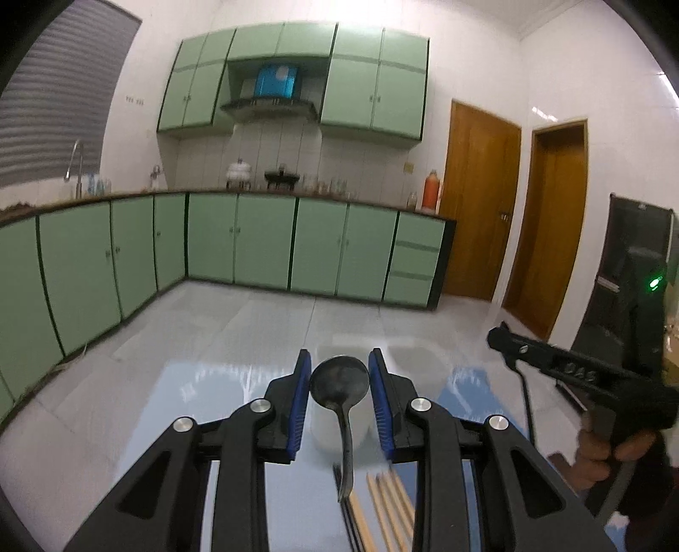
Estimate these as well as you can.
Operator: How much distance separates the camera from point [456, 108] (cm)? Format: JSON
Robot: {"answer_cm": 192.9}
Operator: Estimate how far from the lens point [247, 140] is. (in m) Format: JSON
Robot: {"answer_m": 2.082}
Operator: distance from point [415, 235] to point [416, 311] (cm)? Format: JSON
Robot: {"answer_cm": 62.8}
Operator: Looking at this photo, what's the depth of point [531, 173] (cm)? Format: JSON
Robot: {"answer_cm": 196.5}
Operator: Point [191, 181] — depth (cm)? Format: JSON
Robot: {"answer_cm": 218.9}
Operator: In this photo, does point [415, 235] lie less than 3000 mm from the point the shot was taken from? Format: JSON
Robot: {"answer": true}
